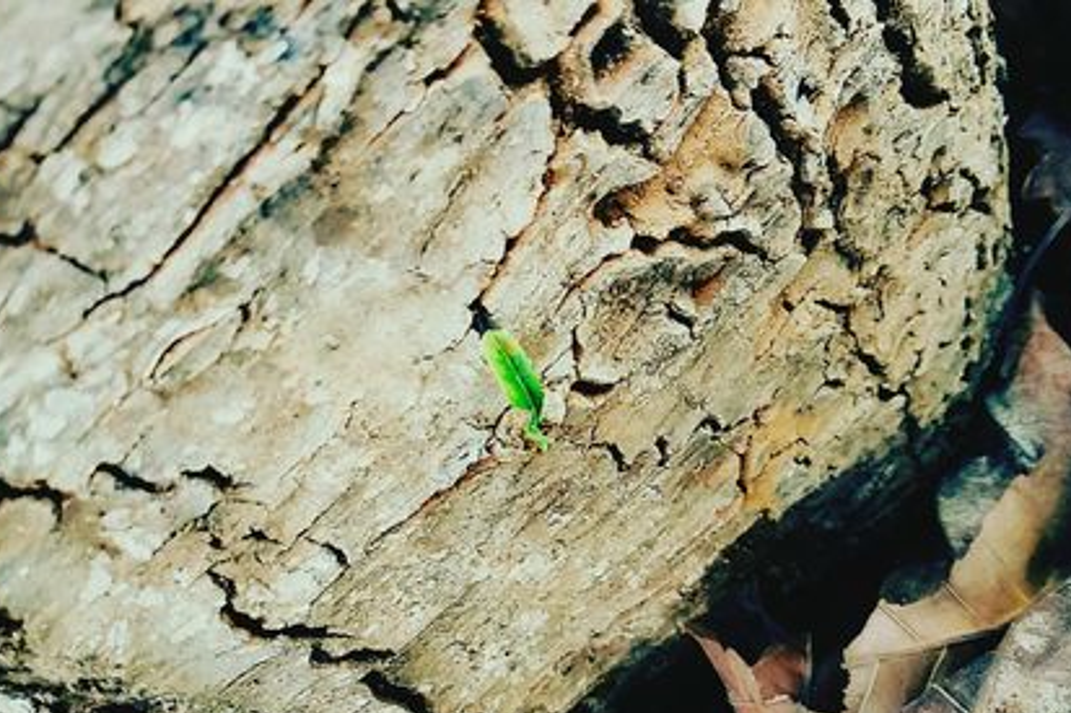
Work out whether the green sprout or the dry brown leaf located at (994, 548) is the more distant one.
Answer:
the dry brown leaf
At what distance from the camera does pixel (649, 442) appear? In cm, please.
Answer:
roughly 22.3 centimeters
Say which is nearer to the lens: pixel (750, 24) or pixel (47, 110).
Answer:
pixel (47, 110)
Is pixel (1017, 426) at less than 40 centimeters from the camera? (yes/no)
Answer:
yes
What's the distance between the green sprout located at (517, 379) and the dry brown leaf located at (994, 548)? In cm, please.
Answer:
roughly 11.6 centimeters
